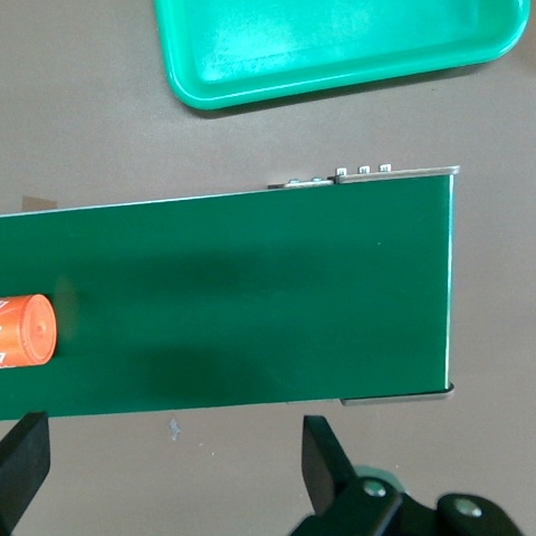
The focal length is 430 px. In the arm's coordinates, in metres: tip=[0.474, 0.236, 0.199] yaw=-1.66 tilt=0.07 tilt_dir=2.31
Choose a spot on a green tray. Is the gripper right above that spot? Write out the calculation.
Green tray: at (231, 50)
Spot straight below the gripper: (199, 324)
Gap right in the picture ≈ 0.025 m
Gap up in the picture ≈ 0.195 m
Picture right, in the arm's axes = (cos(yaw), sin(yaw)) = (cos(-1.66), sin(-1.66)) = (-0.089, -0.996)
Picture up, in the arm's axes = (-sin(yaw), cos(yaw)) = (0.996, -0.089)
Move = gap right · picture right + gap up · picture up = 0.025 · (-0.089, -0.996) + 0.195 · (0.996, -0.089) = (0.192, -0.042) m
New position = tip + move = (0.474, 0.236) + (0.192, -0.042) = (0.666, 0.194) m
Length of the move = √(0.192² + (-0.042)²) = 0.197 m
Lined up (within 0.02 m)? 0.197 ≥ 0.02, so no
